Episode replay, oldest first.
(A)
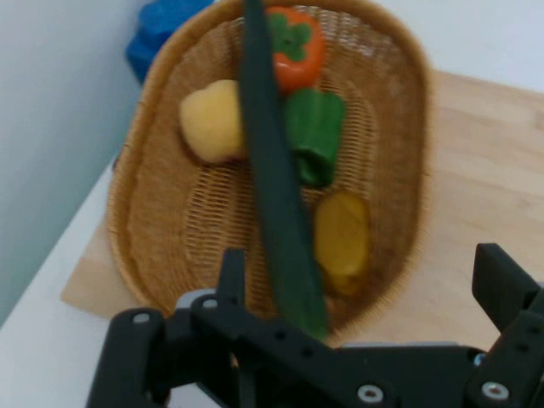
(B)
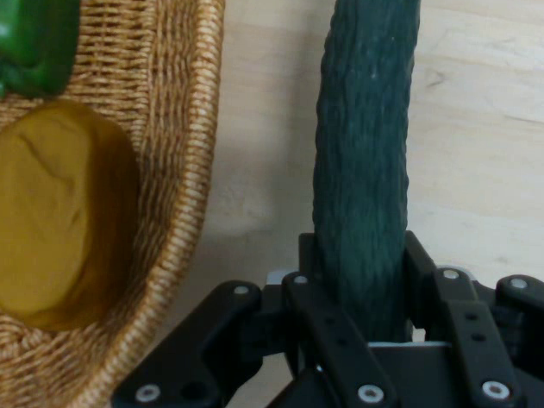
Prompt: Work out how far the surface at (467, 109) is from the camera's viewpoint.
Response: 25.2 cm.

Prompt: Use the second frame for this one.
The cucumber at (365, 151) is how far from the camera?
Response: 16.9 cm.

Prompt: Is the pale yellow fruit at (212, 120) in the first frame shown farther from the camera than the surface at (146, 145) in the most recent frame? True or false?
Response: True.

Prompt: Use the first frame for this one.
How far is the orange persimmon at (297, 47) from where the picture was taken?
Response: 50.3 cm.

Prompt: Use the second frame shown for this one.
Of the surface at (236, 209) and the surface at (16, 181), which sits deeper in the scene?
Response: The surface at (236, 209).

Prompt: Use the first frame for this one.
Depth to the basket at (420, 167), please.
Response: 43.7 cm.

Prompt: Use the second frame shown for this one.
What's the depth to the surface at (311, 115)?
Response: 25.6 cm.

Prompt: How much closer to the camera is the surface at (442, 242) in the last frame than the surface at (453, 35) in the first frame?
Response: 34.2 cm.

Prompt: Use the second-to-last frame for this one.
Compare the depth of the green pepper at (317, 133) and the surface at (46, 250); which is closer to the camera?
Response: The green pepper at (317, 133).

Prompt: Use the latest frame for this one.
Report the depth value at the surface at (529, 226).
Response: 24.1 cm.

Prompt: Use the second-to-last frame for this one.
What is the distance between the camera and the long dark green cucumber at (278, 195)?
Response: 39.7 cm.

